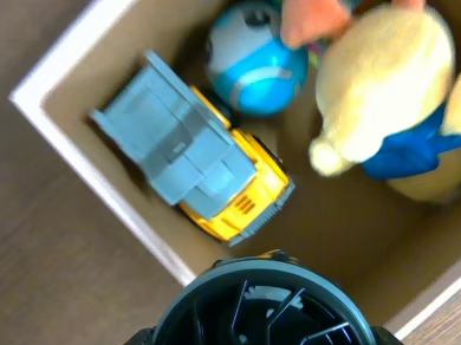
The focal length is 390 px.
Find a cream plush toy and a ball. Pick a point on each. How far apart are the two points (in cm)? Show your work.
Cream plush toy: at (404, 114), depth ≈ 16.0 cm
Ball: at (255, 69), depth ≈ 19.7 cm
Offset in the image plane ≈ 7.1 cm
Depth offset = 19.7 - 16.0 = 3.7 cm
Distance = sqrt(offset in the image plane^2 + depth offset^2) = sqrt(7.1^2 + 3.7^2) = 8.0 cm
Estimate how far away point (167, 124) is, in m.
0.192
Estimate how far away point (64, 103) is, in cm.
18.1
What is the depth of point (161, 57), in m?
0.215
